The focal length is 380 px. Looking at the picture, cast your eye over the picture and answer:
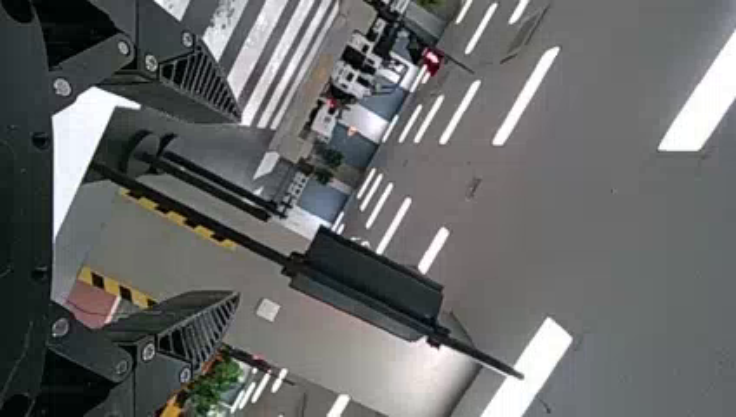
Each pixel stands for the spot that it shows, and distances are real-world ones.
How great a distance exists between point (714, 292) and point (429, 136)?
6.362 meters

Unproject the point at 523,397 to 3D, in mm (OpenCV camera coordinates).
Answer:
(896, 1106, 2165)

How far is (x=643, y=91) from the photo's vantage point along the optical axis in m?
2.522

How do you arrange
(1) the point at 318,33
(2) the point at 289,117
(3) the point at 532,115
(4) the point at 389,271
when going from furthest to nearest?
(2) the point at 289,117
(1) the point at 318,33
(3) the point at 532,115
(4) the point at 389,271

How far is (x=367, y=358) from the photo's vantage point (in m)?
2.560

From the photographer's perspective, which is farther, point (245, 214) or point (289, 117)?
point (289, 117)

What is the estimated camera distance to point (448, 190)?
506.9cm

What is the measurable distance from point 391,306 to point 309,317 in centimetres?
89.8

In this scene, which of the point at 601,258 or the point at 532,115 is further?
the point at 532,115

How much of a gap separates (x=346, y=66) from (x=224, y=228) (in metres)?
7.713

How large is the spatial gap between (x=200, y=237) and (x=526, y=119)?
11.019 ft

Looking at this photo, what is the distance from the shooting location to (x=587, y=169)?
2655 mm

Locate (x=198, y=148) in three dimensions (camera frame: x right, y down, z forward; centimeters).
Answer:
(-145.8, -49.8, 321.2)

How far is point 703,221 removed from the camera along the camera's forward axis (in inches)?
67.82

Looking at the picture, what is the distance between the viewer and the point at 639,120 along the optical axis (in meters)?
2.418

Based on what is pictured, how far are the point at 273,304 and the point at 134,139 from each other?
1289 millimetres

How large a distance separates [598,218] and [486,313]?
1.081 m

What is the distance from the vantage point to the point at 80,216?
204.1 cm

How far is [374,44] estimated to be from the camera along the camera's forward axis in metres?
8.335

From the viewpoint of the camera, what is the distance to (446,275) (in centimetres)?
387.8

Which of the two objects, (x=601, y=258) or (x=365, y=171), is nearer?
(x=601, y=258)

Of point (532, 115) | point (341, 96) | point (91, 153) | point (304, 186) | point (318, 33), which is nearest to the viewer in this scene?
point (91, 153)

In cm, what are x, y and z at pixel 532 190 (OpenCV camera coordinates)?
(138.8, -13.9, 319.1)
